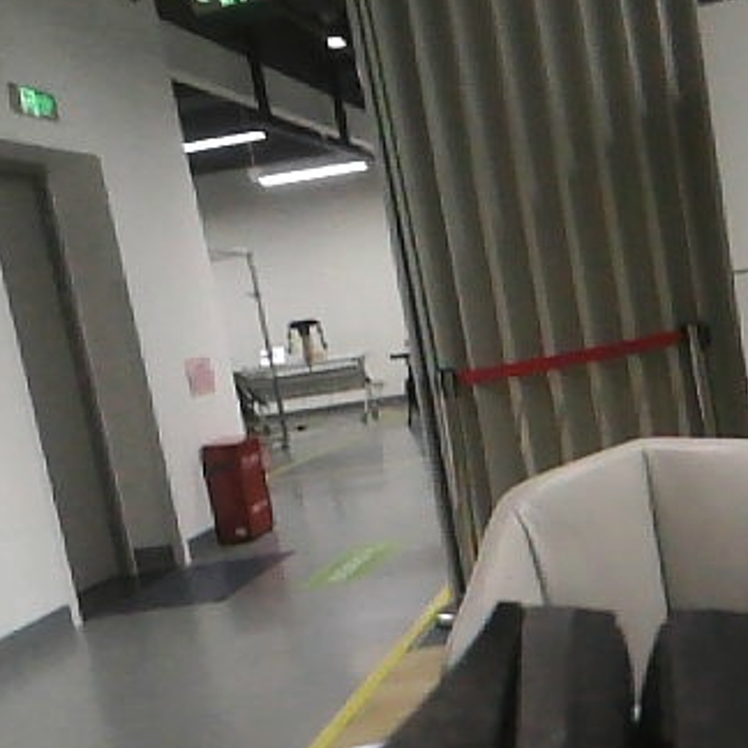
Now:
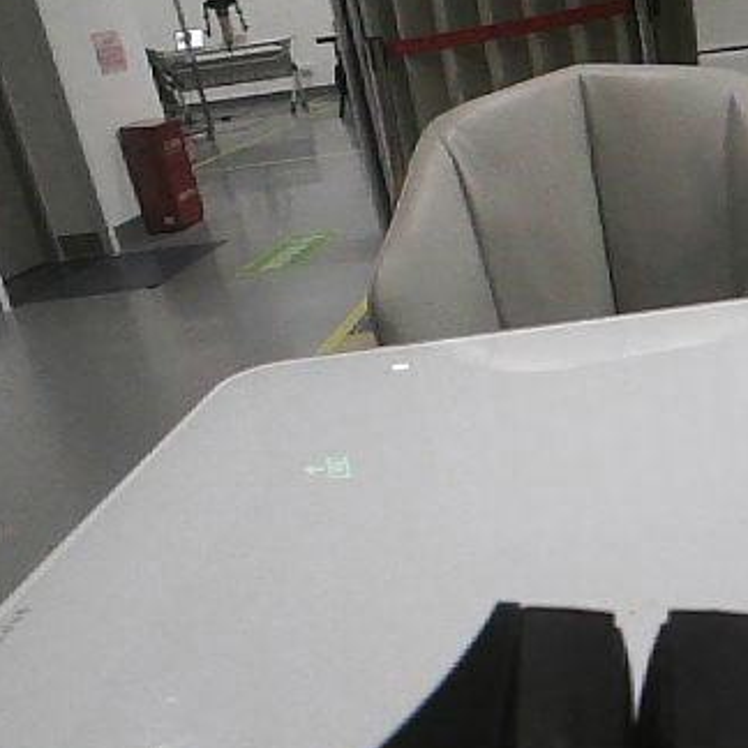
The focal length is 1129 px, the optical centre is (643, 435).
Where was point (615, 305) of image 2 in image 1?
hidden
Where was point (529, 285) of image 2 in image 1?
hidden
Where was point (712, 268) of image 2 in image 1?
out of view
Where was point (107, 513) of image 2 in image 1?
out of view
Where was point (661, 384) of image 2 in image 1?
out of view
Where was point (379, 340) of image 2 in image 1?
hidden
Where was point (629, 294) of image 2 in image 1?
hidden
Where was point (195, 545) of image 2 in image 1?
out of view
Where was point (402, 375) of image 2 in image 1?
out of view
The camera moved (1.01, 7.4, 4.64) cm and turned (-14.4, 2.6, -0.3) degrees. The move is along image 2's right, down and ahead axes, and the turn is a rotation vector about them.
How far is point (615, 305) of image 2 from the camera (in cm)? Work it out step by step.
Same point in image 1: hidden, so can't triangulate
Depth by eye ~ 114.4 cm
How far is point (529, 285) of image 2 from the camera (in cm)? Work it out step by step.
Same point in image 1: hidden, so can't triangulate
Depth by eye ~ 111.1 cm
